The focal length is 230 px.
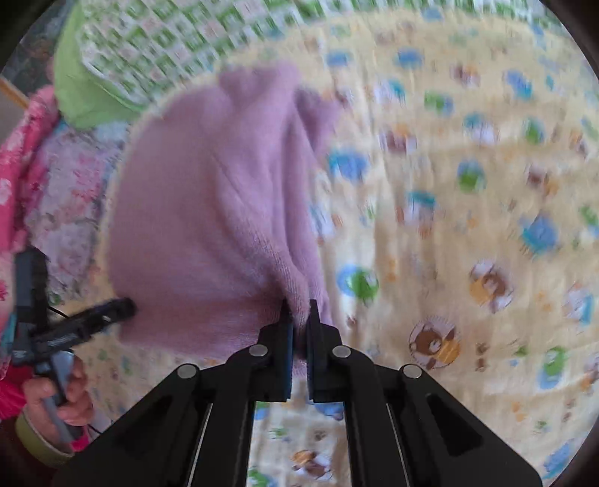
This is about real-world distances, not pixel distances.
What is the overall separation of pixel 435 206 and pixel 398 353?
98 mm

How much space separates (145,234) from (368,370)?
168mm

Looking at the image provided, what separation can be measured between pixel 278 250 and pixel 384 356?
0.291ft

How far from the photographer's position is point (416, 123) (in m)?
0.15

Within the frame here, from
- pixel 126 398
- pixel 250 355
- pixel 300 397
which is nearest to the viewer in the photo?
pixel 250 355

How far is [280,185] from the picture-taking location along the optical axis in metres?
0.13

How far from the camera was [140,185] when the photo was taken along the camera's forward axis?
0.16 meters

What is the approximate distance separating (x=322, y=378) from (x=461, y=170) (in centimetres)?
16.0

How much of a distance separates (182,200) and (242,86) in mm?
97

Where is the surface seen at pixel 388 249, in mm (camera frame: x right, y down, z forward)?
(60, 2, 142)

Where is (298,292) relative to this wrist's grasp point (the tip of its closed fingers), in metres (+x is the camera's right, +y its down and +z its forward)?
(0.000, -0.014, -0.018)

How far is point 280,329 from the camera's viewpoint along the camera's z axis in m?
0.09

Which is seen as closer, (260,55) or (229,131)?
(229,131)

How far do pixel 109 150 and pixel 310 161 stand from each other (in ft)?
1.88

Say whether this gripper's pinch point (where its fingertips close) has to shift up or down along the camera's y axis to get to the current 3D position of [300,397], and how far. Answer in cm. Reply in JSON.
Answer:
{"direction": "down", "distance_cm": 6.3}

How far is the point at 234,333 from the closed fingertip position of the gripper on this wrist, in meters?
0.04

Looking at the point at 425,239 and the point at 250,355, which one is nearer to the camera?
the point at 250,355

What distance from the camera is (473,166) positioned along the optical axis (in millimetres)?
123

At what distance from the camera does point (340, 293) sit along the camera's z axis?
0.475ft

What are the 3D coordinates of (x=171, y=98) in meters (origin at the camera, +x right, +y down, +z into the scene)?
(-0.239, -0.281, 0.322)

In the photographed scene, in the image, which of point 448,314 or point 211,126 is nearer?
point 448,314

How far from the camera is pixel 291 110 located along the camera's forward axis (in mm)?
154

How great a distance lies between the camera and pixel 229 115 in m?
0.14

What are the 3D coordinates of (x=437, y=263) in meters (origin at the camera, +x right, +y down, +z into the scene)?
(0.087, 0.011, 0.123)

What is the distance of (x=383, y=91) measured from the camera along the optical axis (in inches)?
6.47

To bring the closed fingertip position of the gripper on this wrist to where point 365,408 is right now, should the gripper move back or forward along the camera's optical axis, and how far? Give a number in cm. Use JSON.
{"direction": "back", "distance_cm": 7.8}

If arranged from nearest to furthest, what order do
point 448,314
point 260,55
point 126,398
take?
point 448,314 < point 126,398 < point 260,55
